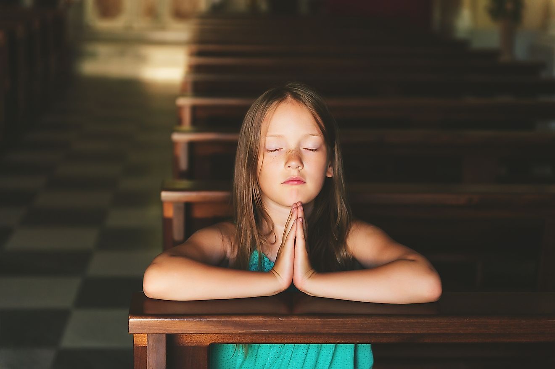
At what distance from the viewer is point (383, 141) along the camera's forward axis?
8.09 feet

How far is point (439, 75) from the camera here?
159 inches

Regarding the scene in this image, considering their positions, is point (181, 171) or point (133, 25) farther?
point (133, 25)

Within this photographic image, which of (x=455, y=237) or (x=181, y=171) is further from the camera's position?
(x=181, y=171)

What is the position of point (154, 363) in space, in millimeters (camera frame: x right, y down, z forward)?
(-178, 260, 1034)

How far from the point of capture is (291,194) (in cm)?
134

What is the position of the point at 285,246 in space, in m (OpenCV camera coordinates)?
(0.01, 0.10, 1.17)

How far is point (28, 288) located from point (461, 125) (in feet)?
7.19

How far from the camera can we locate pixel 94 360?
2213mm

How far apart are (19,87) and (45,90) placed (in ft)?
4.02

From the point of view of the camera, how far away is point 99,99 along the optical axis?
7.30 m

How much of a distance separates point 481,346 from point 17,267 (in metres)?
2.09

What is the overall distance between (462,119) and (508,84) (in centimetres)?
73

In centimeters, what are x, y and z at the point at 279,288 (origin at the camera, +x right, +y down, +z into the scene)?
(0, 17, 116)

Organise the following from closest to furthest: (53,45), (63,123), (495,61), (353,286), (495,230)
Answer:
(353,286) → (495,230) → (495,61) → (63,123) → (53,45)

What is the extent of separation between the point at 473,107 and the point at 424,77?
87 centimetres

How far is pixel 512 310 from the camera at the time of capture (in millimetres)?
1082

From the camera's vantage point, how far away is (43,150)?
5152 mm

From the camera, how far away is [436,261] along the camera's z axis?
2168mm

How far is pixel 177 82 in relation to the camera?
868 cm

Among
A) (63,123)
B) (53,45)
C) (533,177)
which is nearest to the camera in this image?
(533,177)

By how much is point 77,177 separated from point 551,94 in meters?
2.86

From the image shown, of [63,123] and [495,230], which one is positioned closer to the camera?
[495,230]
